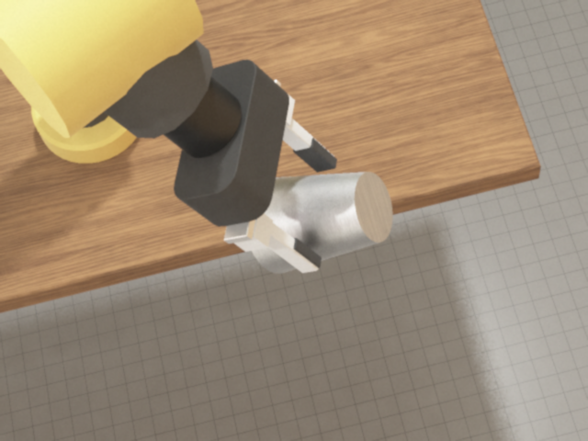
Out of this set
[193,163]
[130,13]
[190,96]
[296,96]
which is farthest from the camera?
[296,96]

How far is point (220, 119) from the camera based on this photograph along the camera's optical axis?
0.738 m

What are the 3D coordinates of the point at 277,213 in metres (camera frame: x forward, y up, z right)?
(0.834, 0.005, -0.011)

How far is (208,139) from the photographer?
29.14 inches

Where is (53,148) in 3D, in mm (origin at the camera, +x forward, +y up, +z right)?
(1292, 75, -249)

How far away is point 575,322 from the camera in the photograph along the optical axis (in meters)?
2.076

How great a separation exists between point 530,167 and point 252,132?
1.844 ft

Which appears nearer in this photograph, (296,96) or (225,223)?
(225,223)

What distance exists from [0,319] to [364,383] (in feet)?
2.121

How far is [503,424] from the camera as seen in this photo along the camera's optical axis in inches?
79.25

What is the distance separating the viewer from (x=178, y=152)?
51.10 inches

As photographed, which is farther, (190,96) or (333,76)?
(333,76)

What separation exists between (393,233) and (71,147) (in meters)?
0.993

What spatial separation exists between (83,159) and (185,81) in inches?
24.08

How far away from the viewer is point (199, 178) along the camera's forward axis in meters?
0.752

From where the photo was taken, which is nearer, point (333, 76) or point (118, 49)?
point (118, 49)

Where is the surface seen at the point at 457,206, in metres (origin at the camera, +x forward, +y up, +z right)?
(2.189, 0.025, 0.286)

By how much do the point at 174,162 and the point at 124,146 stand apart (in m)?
0.054

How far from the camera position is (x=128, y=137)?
1291 mm

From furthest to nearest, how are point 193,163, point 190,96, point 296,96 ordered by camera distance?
point 296,96 → point 193,163 → point 190,96

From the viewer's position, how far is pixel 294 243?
31.69 inches

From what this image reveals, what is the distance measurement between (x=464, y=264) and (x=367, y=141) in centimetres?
89.8

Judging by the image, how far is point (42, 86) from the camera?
25.19 inches
